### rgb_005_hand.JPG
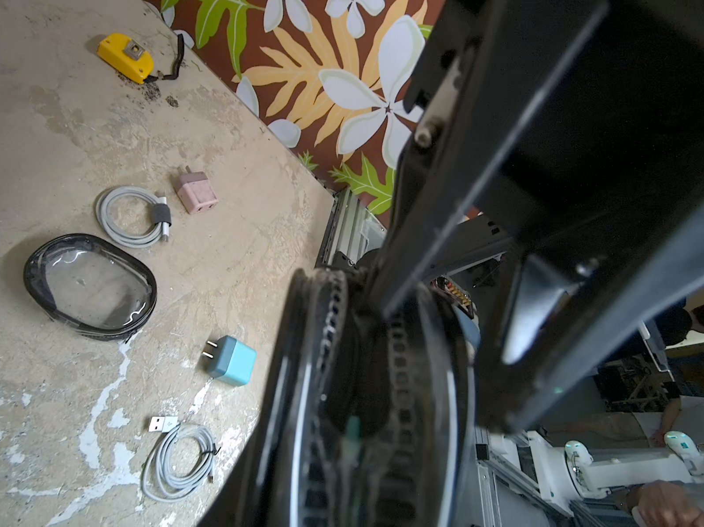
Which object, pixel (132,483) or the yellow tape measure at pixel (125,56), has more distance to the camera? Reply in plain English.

That's the yellow tape measure at pixel (125,56).

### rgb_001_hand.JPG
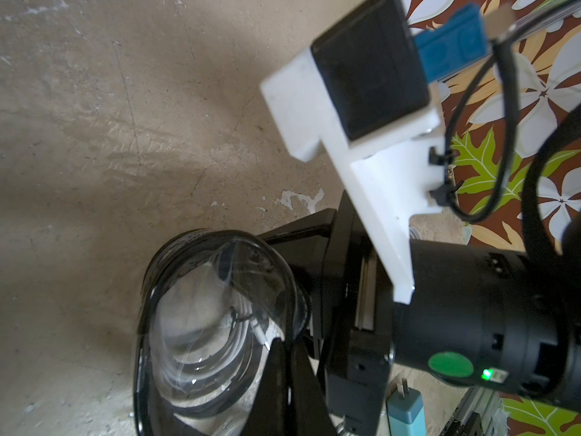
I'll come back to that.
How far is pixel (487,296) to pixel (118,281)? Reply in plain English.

Somewhere around 17.4 cm.

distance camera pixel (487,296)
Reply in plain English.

Somewhere near 9.4 cm.

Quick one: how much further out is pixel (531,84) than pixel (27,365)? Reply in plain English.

Estimated 47.4 cm.

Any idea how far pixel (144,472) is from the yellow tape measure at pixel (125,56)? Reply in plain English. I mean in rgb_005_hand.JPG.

47.6 cm

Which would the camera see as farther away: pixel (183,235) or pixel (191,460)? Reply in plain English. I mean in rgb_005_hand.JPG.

Pixel (183,235) is deeper.

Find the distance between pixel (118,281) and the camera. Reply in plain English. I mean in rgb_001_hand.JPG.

Pixel (118,281) sits about 13.3 cm away.

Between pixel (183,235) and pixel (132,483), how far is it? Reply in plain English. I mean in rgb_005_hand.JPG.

roughly 24.9 cm

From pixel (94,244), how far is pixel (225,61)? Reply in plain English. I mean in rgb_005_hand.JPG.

It's about 48.7 cm.

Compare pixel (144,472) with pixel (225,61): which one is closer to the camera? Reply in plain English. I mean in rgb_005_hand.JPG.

Pixel (144,472) is closer.

